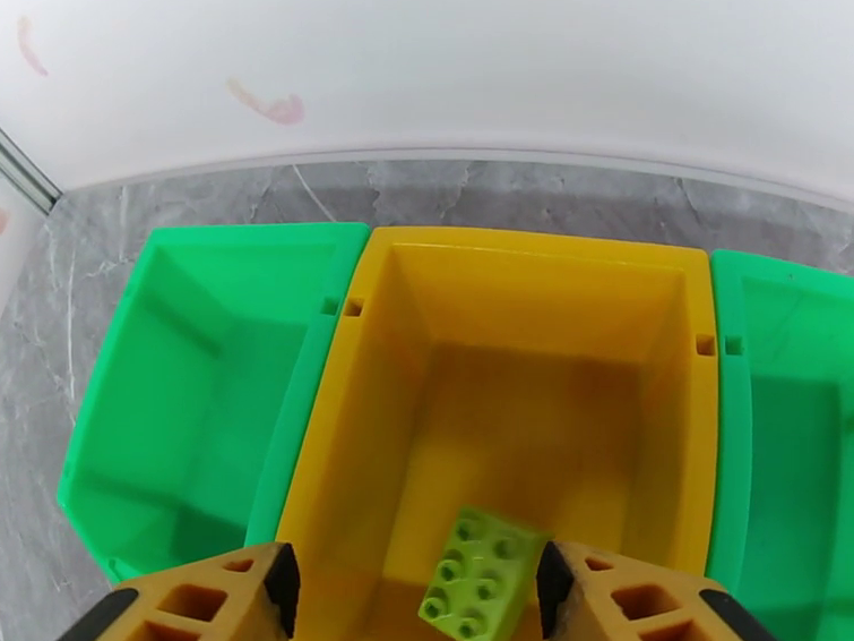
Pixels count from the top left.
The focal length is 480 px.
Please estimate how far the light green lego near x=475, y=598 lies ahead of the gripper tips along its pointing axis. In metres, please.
0.031 m

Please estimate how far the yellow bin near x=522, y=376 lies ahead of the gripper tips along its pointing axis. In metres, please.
0.117 m

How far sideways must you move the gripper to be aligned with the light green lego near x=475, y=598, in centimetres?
2.0 cm to the right

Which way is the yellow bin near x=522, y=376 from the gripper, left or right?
right

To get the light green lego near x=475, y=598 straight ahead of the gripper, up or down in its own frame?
down

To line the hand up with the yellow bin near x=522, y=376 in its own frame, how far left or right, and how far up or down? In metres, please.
0.046 m to the right, 0.029 m down

